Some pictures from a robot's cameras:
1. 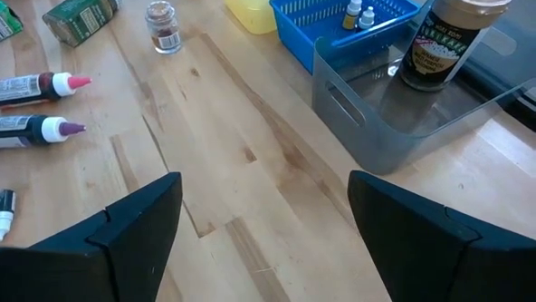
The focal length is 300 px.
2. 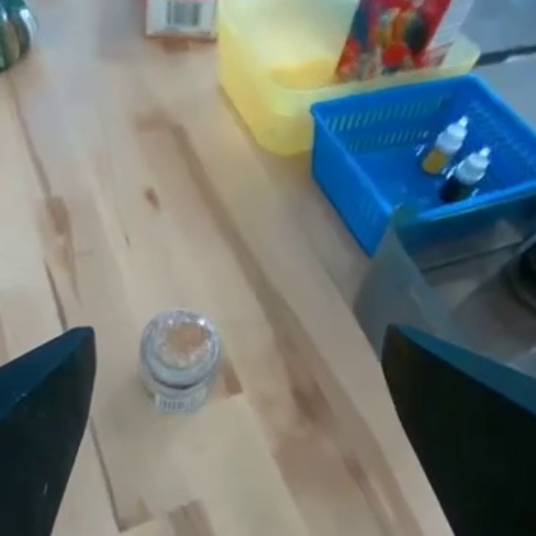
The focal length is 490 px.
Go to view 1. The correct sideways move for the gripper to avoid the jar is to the right.
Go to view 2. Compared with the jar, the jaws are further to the right in the image.
